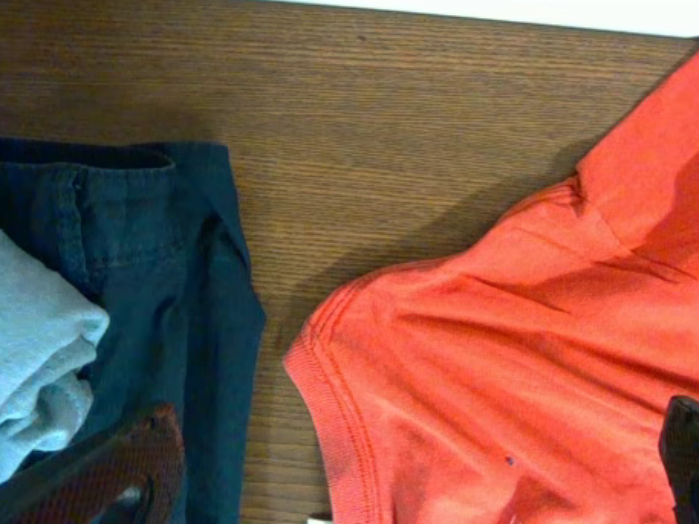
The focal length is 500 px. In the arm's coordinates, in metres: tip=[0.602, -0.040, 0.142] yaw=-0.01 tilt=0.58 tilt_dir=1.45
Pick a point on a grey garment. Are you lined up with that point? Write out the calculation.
Grey garment: at (20, 327)
Going straight down, the gripper lands at: (401, 357)
Error right in the image ≈ -0.123 m
Error up in the image ≈ 0.016 m
Image right, in the arm's axes = (cos(yaw), sin(yaw)) = (cos(-0.01), sin(-0.01)) = (1.000, -0.010)
Image up, in the arm's axes = (-sin(yaw), cos(yaw)) = (0.010, 1.000)
Move = error right × image right + error up × image up = -0.123 × (1.000, -0.010) + 0.016 × (0.010, 1.000) = (-0.123, 0.017) m
Target = tip + move = (0.602, -0.040) + (-0.123, 0.017) = (0.479, -0.023) m
Distance to move = √((-0.123)² + 0.017²) = 0.124 m
Lined up (within 0.02 m)? 0.124 ≥ 0.02, so no
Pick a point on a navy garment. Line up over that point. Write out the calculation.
Navy garment: at (123, 213)
Going straight down, the gripper lands at: (401, 357)
Error right in the image ≈ -0.108 m
Error up in the image ≈ 0.058 m
Image right, in the arm's axes = (cos(yaw), sin(yaw)) = (cos(-0.01), sin(-0.01)) = (1.000, -0.010)
Image up, in the arm's axes = (-sin(yaw), cos(yaw)) = (0.010, 1.000)
Move = error right × image right + error up × image up = -0.108 × (1.000, -0.010) + 0.058 × (0.010, 1.000) = (-0.107, 0.059) m
Target = tip + move = (0.602, -0.040) + (-0.107, 0.059) = (0.495, 0.019) m
Distance to move = √((-0.107)² + 0.059²) = 0.122 m
Lined up before the move (within 0.02 m)? 0.122 ≥ 0.02, so no
